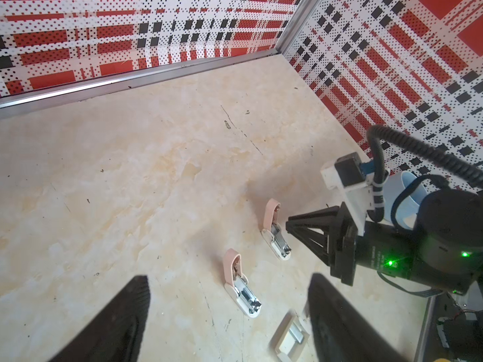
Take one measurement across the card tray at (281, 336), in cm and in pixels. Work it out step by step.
True size ~ 4.9 cm
Edge pixels: (276, 329), (304, 345)
Size in the image = sqrt((304 - 276)**2 + (345 - 329)**2) = 32 px
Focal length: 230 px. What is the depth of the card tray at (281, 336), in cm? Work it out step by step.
Depth = focal length * true size / size in the image = 230 * 4.9 / 32 = 35.2 cm
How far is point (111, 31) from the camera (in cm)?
41.1
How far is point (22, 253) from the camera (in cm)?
27.5
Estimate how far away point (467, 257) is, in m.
0.197
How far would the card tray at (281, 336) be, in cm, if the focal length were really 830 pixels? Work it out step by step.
Depth = focal length * true size / size in the image = 830 * 4.9 / 32 = 127.1 cm
